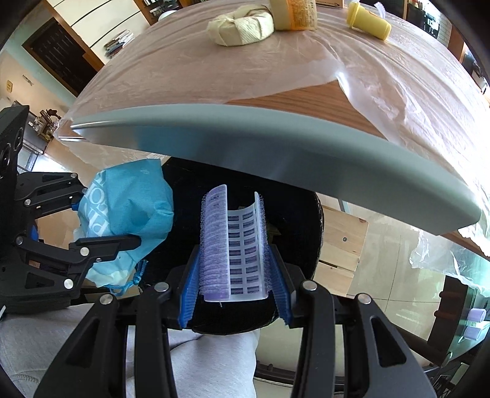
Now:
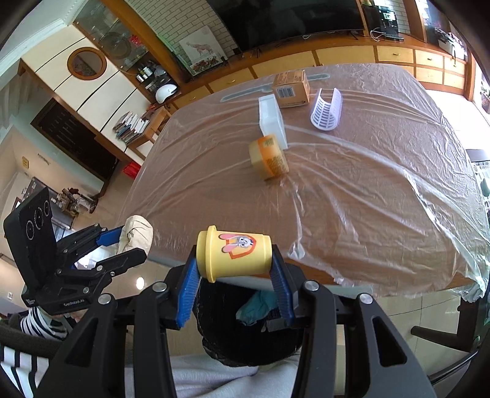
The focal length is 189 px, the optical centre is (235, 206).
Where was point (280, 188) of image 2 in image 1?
[303, 36]
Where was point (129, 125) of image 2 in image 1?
[121, 43]
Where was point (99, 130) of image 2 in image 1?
[90, 46]
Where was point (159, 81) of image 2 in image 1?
[166, 7]
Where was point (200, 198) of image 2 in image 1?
[174, 50]
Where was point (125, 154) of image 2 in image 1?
hidden
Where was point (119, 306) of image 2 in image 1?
on the gripper
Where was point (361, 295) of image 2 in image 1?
on the gripper
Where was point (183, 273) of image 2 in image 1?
on the gripper
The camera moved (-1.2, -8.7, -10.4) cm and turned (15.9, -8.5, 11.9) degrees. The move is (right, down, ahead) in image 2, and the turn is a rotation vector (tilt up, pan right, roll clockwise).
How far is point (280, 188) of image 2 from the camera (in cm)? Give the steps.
In image 1: (303, 36)
Lens distortion: too large to triangulate
Depth by eye ≈ 22.5 cm
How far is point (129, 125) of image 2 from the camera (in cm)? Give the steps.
In image 1: (121, 43)
Lens distortion: too large to triangulate
Depth by eye ≈ 148.3 cm
